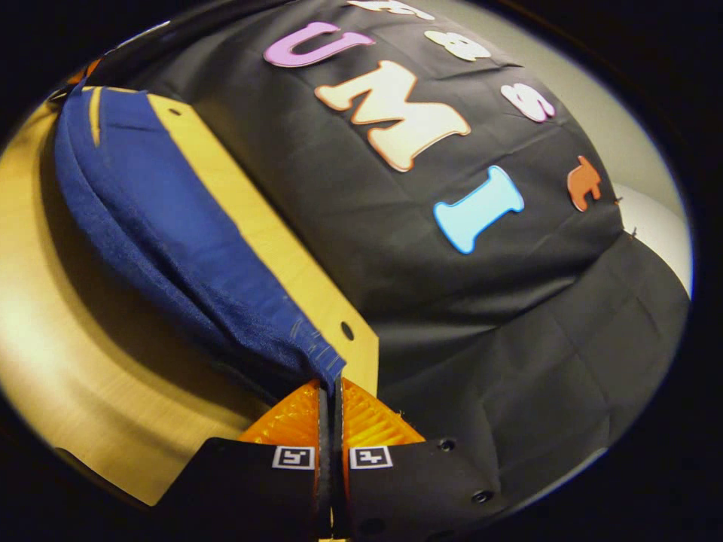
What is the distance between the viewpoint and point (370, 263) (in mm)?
640

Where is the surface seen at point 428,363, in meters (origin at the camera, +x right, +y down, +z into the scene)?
(0.258, 0.381, 0.806)

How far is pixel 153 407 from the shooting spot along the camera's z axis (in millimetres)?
104

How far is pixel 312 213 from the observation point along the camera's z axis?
1.928ft

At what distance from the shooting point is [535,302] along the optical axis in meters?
0.695

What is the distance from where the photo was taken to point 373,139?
0.504 meters

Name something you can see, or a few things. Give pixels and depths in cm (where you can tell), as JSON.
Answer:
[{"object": "desk", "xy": [76, 361]}, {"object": "jeans", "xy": [166, 225], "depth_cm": 23.2}, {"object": "wall", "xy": [468, 315], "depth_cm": 73.1}, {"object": "waist", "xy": [314, 357]}]

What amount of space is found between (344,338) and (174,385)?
41.4 centimetres

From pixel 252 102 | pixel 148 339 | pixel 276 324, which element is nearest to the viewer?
pixel 148 339

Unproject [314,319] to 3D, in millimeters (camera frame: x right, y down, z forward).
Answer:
(-93, 111, 467)

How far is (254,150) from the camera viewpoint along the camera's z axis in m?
0.524

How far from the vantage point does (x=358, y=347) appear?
1.842ft

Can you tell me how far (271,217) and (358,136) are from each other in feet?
1.059

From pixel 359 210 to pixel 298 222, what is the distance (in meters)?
0.164

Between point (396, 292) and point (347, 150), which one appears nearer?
point (347, 150)

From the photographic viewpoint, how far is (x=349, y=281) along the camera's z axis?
675 mm

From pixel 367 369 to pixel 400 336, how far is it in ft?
0.912

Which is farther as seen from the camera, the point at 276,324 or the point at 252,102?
the point at 252,102
